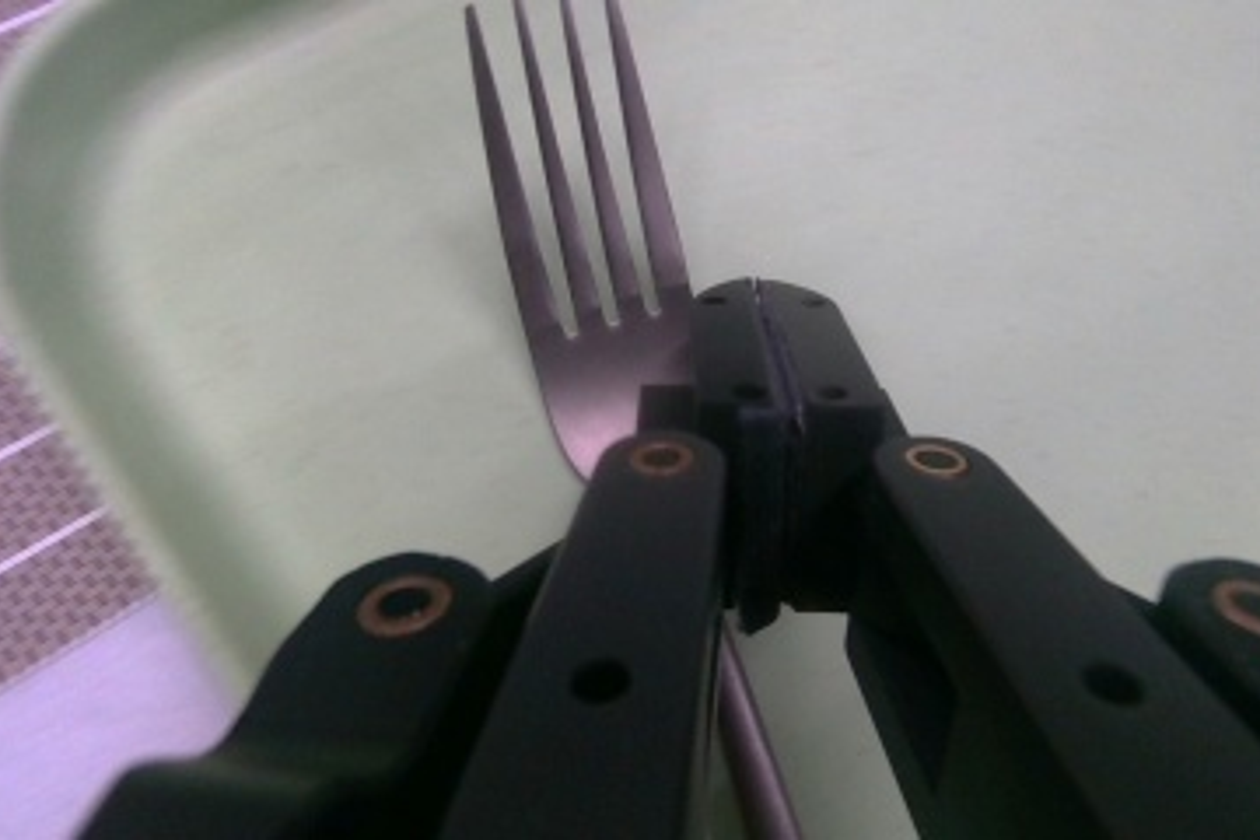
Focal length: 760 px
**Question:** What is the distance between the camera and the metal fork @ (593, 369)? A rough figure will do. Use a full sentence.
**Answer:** Measured from the camera, the metal fork @ (593, 369) is 10 centimeters away.

